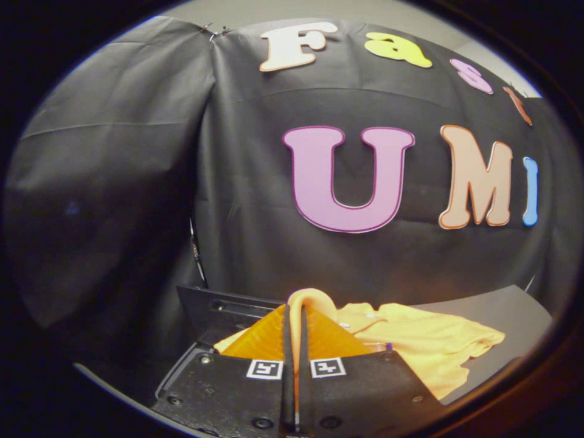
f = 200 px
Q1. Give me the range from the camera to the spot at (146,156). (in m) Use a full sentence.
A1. The z-distance from the camera to the spot at (146,156) is 0.315 metres.

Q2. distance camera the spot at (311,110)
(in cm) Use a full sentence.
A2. The spot at (311,110) sits 43.4 centimetres from the camera.

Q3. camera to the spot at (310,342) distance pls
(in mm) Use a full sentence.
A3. The camera is separated from the spot at (310,342) by 86 millimetres.

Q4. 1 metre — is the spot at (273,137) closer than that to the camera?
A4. Yep

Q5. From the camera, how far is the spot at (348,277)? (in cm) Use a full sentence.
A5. The estimated depth of the spot at (348,277) from the camera is 50.8 centimetres.

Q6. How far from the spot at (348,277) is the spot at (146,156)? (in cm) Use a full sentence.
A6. The straight-line distance between the spot at (146,156) and the spot at (348,277) is 60.2 centimetres.

